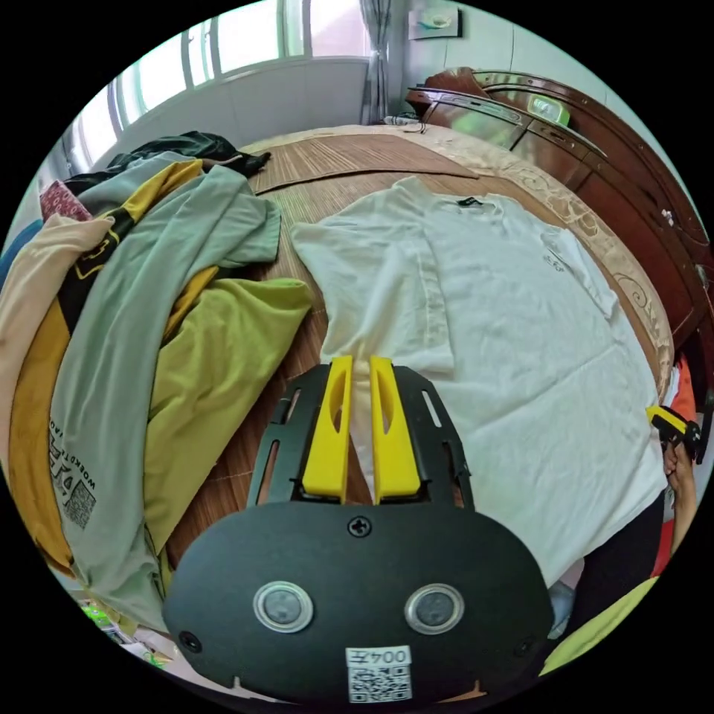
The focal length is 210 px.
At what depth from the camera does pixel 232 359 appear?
0.672ft

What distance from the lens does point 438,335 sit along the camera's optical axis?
0.241 meters

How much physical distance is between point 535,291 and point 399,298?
264 mm

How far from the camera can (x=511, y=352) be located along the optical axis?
23.8cm

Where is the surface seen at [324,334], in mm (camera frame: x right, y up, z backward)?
(-46, 37, -263)

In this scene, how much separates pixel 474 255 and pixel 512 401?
266 mm

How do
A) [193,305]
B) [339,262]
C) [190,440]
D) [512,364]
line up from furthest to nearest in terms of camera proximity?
[339,262] > [512,364] > [193,305] > [190,440]

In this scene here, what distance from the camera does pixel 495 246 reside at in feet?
1.107

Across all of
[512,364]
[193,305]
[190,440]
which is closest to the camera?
[190,440]

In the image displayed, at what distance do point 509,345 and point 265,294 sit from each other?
326 millimetres

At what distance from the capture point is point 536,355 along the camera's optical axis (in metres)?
0.236

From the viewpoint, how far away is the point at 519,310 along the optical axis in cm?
26.2

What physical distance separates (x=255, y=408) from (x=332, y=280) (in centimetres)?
19.1

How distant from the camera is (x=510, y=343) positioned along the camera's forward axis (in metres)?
0.242

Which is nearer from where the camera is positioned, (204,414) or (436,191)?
(204,414)

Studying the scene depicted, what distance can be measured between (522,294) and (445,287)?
0.146m

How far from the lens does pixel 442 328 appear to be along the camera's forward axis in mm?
245

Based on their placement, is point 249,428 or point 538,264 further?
point 538,264

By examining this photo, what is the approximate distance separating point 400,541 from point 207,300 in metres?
0.279

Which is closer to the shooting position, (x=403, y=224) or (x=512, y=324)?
(x=512, y=324)

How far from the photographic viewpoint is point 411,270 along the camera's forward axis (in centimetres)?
28.3

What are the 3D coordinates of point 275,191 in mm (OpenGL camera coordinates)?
(-230, 464, -425)

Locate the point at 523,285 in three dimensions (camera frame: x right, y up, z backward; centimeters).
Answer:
(29.1, 13.9, -29.1)
